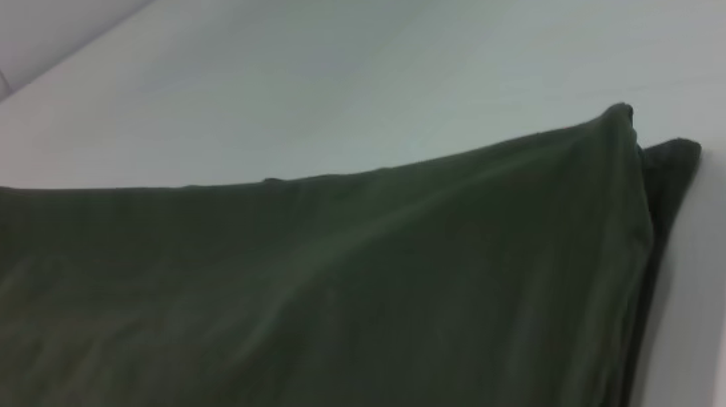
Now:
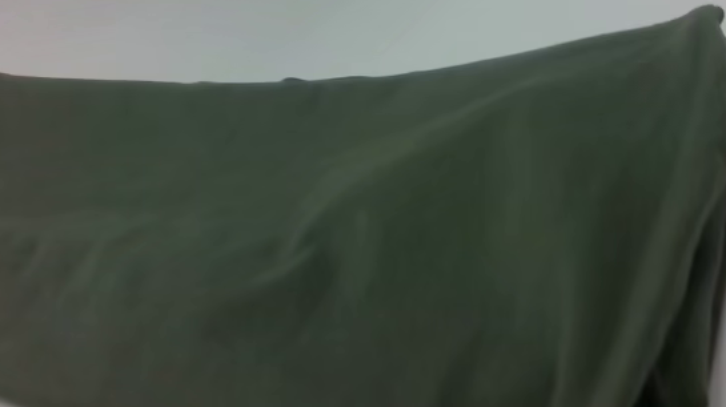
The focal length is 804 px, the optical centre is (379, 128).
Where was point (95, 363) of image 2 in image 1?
out of view
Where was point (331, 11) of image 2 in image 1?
[274, 164]
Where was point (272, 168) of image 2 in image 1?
[210, 362]
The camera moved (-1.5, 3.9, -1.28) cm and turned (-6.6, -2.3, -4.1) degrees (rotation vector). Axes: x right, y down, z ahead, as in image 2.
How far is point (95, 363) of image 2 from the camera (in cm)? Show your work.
Match in image 1: out of view, so can't triangulate
Depth by eye ~ 30.7 cm
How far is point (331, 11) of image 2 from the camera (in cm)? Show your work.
Match in image 1: (274, 164)
Lens distortion: small
Corrected for the turn = (274, 164) rotated by (6.6, 2.3, 4.1) degrees = (308, 65)
Shift in y = 65 - 11 = 54 px
Pixels from centre = 65 - 128 = -63 px
Depth = (focal length * move down - pixels from centre * move ahead) / shift = (804 * 3.9 - (-63) * (-1.28)) / 54 = (3135.6 - 80.64) / 54 = 3054.96 / 54 = 56.6 cm
